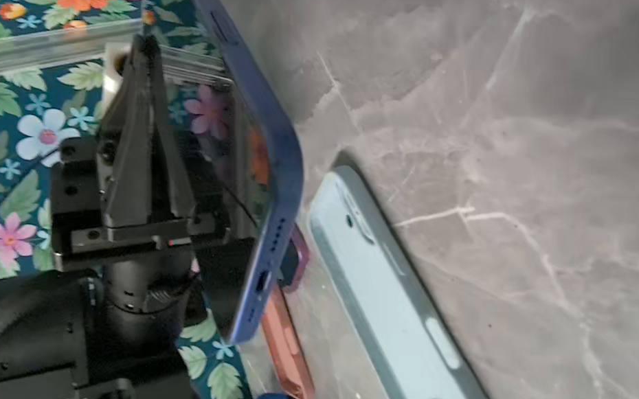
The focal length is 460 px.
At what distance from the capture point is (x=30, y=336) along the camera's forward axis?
247 mm

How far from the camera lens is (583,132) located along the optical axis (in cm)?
14.0

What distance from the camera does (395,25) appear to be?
0.632 feet

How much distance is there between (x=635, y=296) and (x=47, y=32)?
775mm

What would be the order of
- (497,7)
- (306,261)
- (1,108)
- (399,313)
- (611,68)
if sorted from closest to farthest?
(611,68)
(497,7)
(399,313)
(306,261)
(1,108)

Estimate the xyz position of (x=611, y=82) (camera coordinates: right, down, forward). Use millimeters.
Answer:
(76, -30, 129)

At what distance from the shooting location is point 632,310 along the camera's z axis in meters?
0.146

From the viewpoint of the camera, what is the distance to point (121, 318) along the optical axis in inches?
9.74

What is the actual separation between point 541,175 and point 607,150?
0.023m

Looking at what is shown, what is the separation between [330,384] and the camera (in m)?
0.377

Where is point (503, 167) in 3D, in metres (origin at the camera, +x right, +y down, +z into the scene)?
(0.063, -0.011, 0.168)

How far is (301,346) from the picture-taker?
41.3 centimetres

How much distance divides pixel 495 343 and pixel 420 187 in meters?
0.065

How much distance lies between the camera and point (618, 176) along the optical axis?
0.446 feet

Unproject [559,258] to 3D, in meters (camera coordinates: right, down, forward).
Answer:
(0.077, 0.017, 0.161)

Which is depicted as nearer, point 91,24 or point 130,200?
point 130,200

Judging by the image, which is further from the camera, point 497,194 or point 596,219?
point 497,194

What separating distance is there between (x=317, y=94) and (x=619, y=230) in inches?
6.50

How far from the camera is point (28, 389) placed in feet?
0.807

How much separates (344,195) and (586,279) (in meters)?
0.133

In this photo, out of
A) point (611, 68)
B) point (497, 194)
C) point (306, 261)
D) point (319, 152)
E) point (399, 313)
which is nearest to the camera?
point (611, 68)

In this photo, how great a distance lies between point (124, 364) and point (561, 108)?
25.7 cm

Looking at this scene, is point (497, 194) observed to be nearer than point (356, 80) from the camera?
Yes
